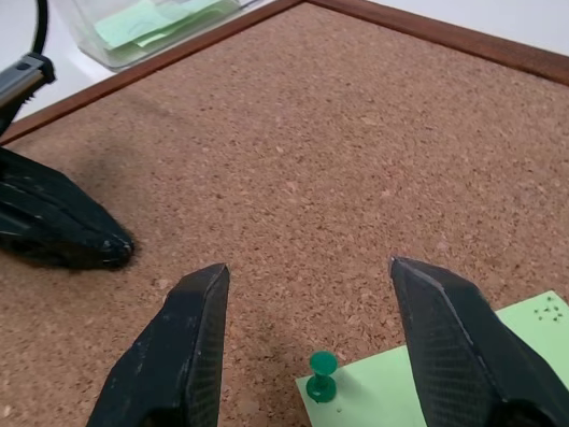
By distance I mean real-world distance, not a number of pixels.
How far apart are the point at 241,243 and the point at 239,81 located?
12.2 cm

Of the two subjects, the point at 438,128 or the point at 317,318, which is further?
the point at 438,128

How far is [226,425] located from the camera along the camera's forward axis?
108 mm

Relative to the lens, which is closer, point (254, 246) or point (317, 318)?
point (317, 318)

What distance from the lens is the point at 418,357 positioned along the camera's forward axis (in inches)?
3.81

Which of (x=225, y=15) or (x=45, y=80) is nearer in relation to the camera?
(x=45, y=80)

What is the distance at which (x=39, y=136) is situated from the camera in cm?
23.9

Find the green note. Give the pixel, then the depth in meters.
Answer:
[388, 418], 0.102 meters

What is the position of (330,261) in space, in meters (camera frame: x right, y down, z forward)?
(0.015, 0.016, 0.140)

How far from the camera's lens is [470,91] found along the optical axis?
19.3cm

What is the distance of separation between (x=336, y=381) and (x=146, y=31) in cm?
30.9

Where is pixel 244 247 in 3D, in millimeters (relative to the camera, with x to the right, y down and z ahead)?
(-14, 12, 150)

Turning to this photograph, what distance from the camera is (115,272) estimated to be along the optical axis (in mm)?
152

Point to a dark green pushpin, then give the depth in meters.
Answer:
[321,376], 0.109 meters

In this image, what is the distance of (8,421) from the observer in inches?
4.65

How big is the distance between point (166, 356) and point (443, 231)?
0.105 meters

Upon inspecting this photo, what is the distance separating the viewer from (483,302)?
0.077m

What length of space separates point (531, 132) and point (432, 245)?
7.0cm

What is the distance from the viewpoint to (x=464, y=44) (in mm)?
220
